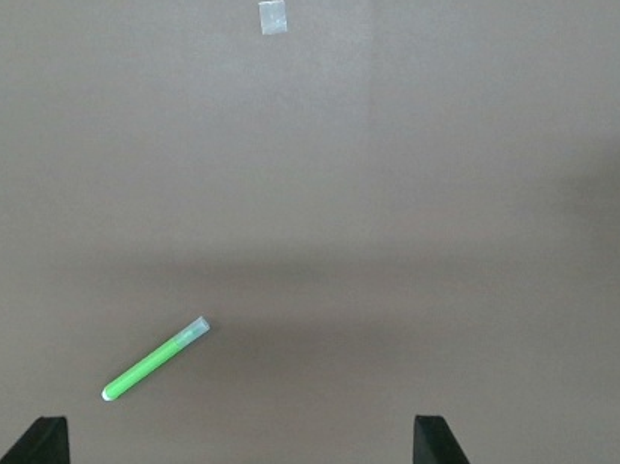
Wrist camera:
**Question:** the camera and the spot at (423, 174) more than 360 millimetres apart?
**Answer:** Yes.

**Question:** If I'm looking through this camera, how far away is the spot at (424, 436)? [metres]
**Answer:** Roughly 0.141 metres.

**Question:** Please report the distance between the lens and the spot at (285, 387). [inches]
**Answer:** Roughly 23.9 inches.

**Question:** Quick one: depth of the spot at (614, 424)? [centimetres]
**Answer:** Roughly 62.4 centimetres.

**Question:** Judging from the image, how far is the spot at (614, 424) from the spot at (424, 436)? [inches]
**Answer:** Roughly 22.9 inches.

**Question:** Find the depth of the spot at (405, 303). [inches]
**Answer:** Roughly 23.3 inches.

